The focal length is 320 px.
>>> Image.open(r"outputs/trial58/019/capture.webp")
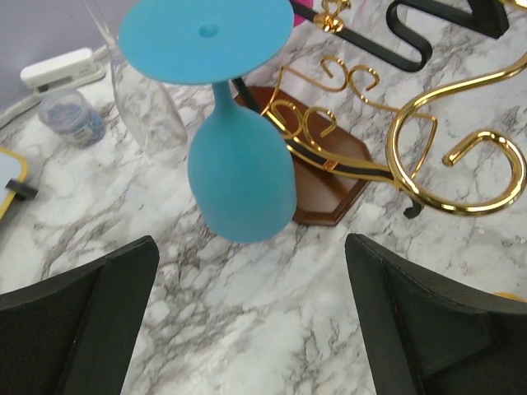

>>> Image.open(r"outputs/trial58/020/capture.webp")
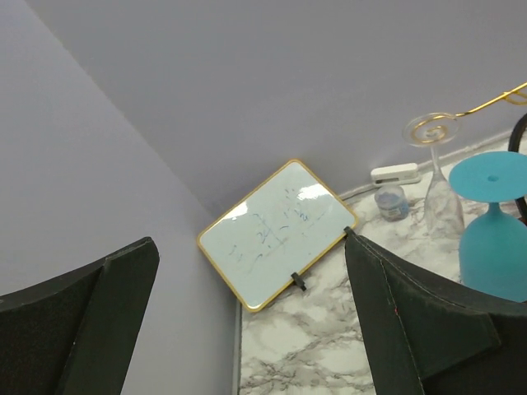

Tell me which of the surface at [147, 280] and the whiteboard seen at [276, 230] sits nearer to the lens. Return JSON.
{"value": "surface at [147, 280]"}

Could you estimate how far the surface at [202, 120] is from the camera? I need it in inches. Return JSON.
{"value_in": 26.5}

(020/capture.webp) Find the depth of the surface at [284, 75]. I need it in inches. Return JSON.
{"value_in": 24.5}

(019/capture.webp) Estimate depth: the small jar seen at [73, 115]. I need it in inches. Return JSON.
{"value_in": 15.7}

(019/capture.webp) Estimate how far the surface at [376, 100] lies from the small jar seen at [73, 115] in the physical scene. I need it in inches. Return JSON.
{"value_in": 15.7}

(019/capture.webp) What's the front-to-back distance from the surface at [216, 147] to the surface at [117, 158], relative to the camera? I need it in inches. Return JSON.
{"value_in": 9.0}

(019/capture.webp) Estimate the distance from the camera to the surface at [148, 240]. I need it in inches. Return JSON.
{"value_in": 5.5}

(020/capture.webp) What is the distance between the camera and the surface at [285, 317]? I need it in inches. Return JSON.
{"value_in": 24.8}

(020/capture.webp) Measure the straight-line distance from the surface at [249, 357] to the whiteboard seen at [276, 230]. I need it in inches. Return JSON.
{"value_in": 10.0}

